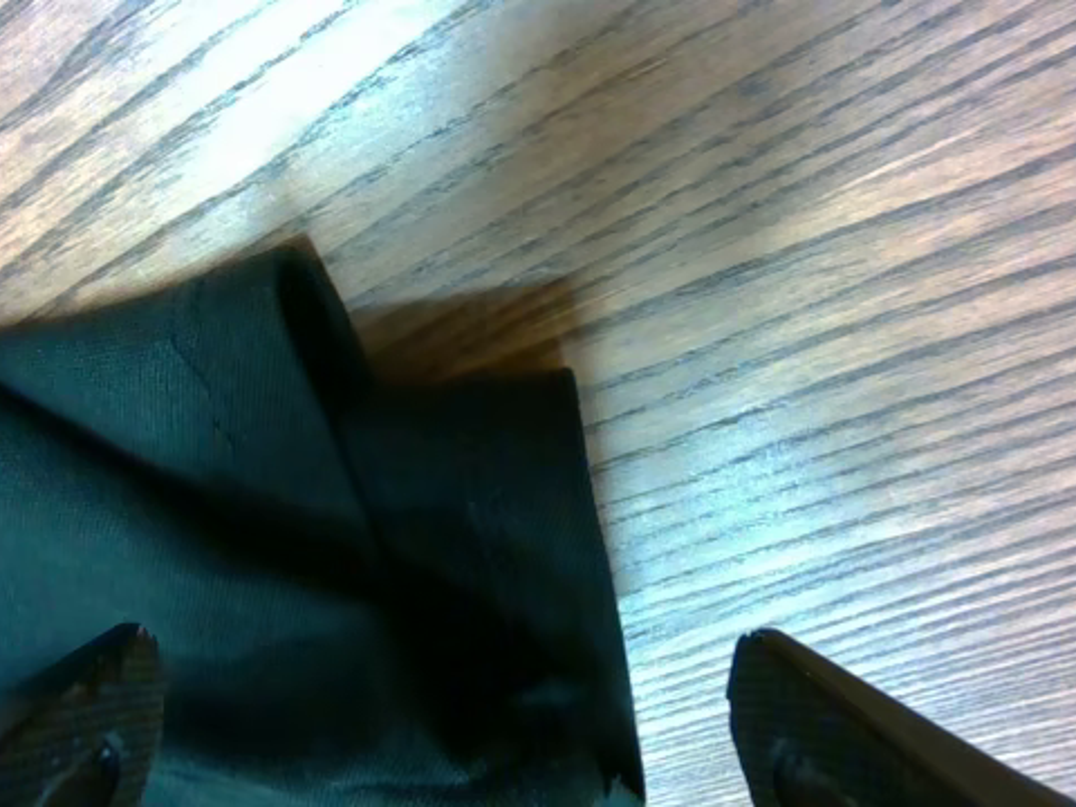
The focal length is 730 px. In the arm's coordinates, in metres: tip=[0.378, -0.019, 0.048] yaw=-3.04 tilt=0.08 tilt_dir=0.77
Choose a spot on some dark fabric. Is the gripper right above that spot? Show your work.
Dark fabric: at (153, 462)
Going straight down, the gripper lands at: (460, 481)
Gap right in the picture ≈ -0.062 m
Gap up in the picture ≈ -0.003 m
Picture right, in the arm's axes = (cos(yaw), sin(yaw)) = (cos(-3.04), sin(-3.04)) = (-0.995, -0.101)
Picture up, in the arm's axes = (-sin(yaw), cos(yaw)) = (0.101, -0.995)
Move = gap right × picture right + gap up × picture up = -0.062 × (-0.995, -0.101) + (-0.003) × (0.101, -0.995) = (0.061, 0.009) m
Target = tip + move = (0.378, -0.019) + (0.061, 0.009) = (0.439, -0.010) m
Distance to move = √(0.061² + 0.009²) = 0.062 m
Lined up (within 0.02 m)? 0.062 ≥ 0.02, so no
